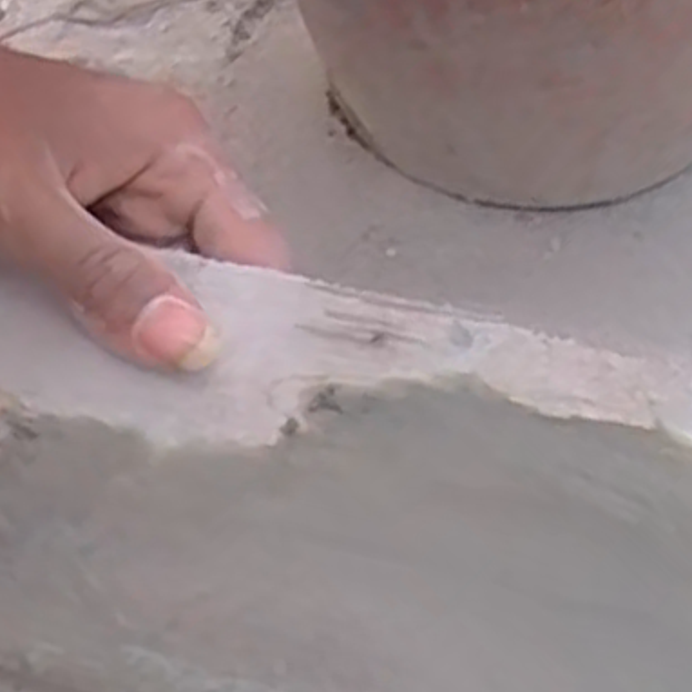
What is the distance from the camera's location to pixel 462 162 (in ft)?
1.619

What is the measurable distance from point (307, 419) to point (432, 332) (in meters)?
0.037

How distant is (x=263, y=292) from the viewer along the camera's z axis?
1.029 ft

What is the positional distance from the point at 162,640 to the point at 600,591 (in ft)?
0.316

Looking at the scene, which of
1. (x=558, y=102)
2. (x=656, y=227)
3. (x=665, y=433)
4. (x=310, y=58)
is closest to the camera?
(x=665, y=433)

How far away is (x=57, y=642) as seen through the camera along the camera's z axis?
284mm

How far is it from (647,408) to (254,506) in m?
0.095

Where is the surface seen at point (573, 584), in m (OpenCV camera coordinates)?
(0.051, 0.053, 0.280)

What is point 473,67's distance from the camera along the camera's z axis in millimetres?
444

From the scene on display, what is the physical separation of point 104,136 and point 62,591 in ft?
0.356

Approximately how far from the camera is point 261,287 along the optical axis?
12.39 inches

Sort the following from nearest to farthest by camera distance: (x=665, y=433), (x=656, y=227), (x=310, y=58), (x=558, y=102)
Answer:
1. (x=665, y=433)
2. (x=558, y=102)
3. (x=656, y=227)
4. (x=310, y=58)

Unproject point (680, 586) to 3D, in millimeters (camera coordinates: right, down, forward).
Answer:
(75, 53, 279)

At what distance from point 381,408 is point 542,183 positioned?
0.744ft

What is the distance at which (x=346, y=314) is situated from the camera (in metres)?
0.309

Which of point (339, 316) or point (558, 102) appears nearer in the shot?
point (339, 316)

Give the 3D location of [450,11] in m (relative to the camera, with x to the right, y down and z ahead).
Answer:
(0.036, -0.117, 0.422)

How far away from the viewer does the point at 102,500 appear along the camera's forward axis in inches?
11.70

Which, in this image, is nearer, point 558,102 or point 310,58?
point 558,102

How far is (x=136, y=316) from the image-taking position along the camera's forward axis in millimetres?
300

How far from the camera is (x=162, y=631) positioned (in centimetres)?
28.3

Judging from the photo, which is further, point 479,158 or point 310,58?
point 310,58

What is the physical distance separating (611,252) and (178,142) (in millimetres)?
238
